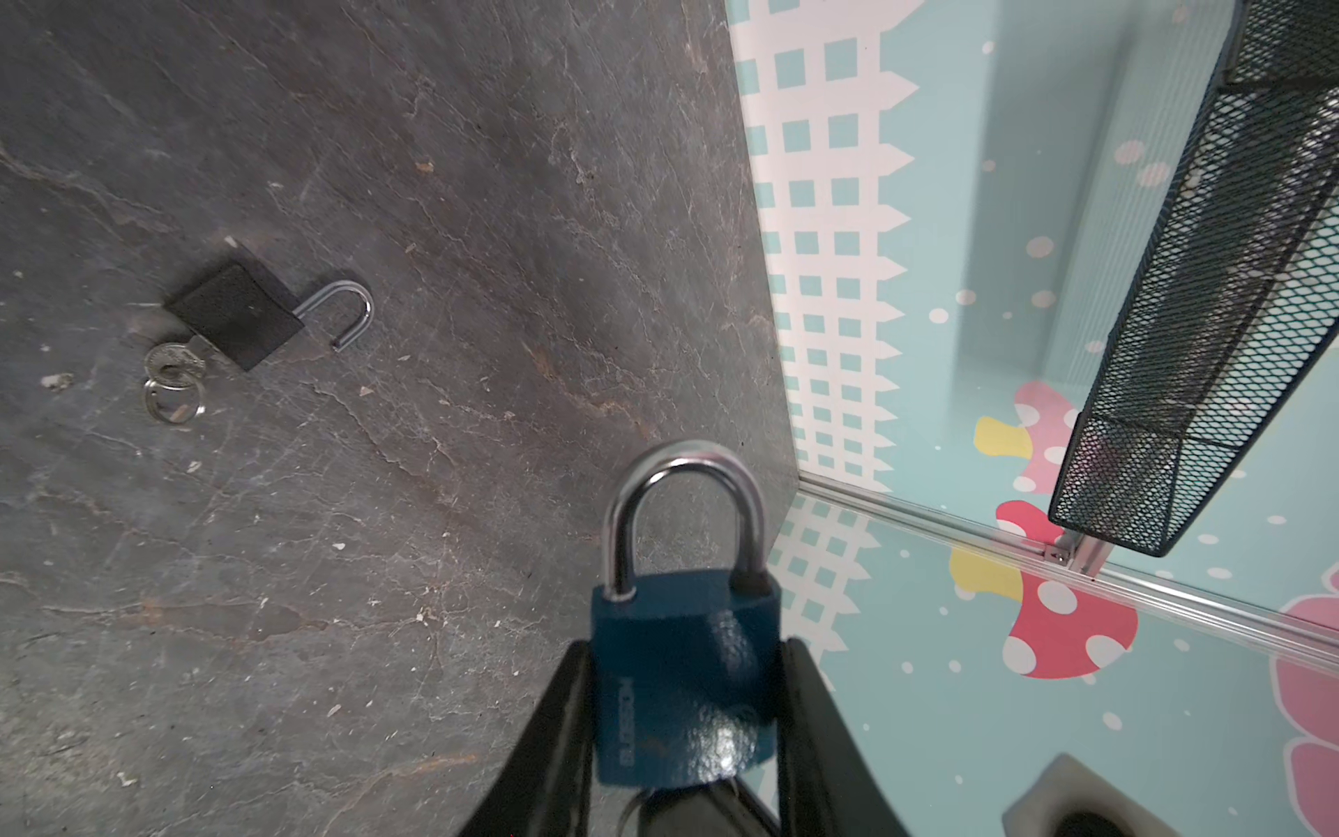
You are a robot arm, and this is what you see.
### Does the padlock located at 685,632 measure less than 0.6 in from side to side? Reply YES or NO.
NO

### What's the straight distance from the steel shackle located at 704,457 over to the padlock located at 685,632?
Just about 0.029 m.

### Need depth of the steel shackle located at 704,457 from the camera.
0.086 m, roughly.

